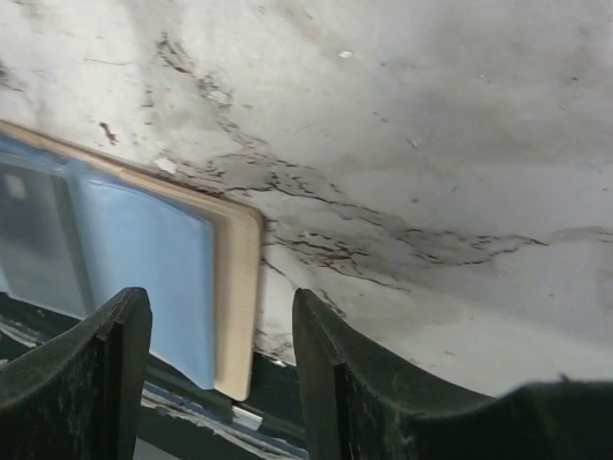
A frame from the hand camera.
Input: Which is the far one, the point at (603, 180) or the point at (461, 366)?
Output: the point at (461, 366)
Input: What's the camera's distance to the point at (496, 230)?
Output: approx. 13.8 cm
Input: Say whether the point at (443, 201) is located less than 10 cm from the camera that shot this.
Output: no
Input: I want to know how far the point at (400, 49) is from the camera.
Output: approx. 12.3 cm
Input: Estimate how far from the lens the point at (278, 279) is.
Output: approx. 18.2 cm
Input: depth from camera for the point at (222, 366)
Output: approx. 21.6 cm
